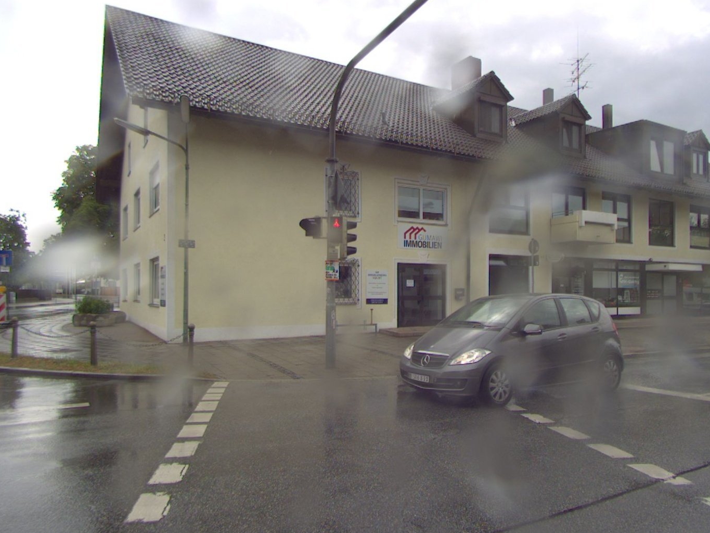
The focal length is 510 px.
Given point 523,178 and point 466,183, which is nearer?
point 466,183

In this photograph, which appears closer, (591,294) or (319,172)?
(319,172)

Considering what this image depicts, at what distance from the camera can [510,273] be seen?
66.5 feet

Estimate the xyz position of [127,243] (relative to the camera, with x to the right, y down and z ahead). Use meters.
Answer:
(-9.63, -0.93, 21.55)

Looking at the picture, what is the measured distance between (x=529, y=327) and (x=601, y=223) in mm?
15614

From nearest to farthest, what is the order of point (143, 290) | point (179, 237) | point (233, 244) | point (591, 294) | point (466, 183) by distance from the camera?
point (179, 237) → point (233, 244) → point (143, 290) → point (466, 183) → point (591, 294)

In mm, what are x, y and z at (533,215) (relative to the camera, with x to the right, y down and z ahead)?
(7223, -1972, 20961)

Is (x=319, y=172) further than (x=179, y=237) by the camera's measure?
Yes

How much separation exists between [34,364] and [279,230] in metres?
7.38

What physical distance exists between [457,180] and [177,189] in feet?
32.8

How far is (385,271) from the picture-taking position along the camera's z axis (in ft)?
56.7

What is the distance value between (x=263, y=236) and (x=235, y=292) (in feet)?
5.99

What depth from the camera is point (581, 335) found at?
8087mm

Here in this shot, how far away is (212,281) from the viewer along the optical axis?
14.4 meters

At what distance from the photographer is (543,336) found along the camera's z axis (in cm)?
753

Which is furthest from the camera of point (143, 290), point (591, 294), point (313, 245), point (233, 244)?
point (591, 294)

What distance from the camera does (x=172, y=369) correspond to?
9645mm

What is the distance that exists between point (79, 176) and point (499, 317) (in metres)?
31.3

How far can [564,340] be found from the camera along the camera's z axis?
305 inches

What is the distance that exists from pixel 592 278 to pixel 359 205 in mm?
12496

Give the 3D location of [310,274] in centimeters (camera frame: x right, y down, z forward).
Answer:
(-140, 24, 1591)

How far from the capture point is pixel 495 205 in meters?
20.2

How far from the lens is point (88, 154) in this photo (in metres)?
30.2
